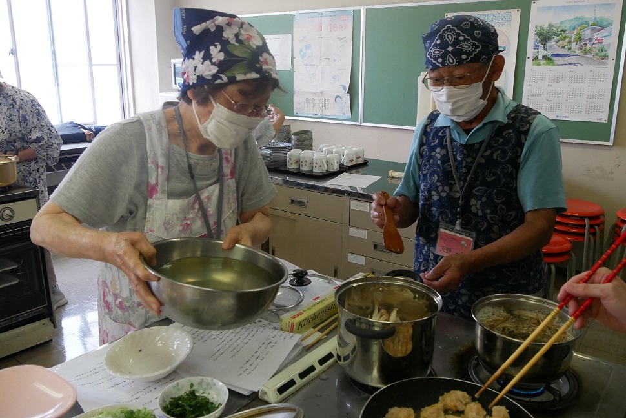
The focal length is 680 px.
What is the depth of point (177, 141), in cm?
149.8
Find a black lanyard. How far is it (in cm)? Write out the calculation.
Position in the image: (195, 186)
Edge pixels: (177, 107), (219, 237)
Span in pixels = sqrt((219 - 177)**2 + (237 - 107)**2) = 137 px
Physical span ~ 31.3 cm
Distance = focal length * physical span / span in pixels = 680 * 31.3 / 137 = 155.4 cm
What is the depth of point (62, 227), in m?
1.32
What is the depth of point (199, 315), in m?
1.12
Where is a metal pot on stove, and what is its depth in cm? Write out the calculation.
Position in the image: (389, 333)
Edge pixels: (377, 386), (393, 277)
Span in pixels = sqrt((393 - 377)**2 + (386 - 277)**2) = 110 px
Physical span ~ 19.2 cm
Distance = focal length * physical span / span in pixels = 680 * 19.2 / 110 = 118.7 cm
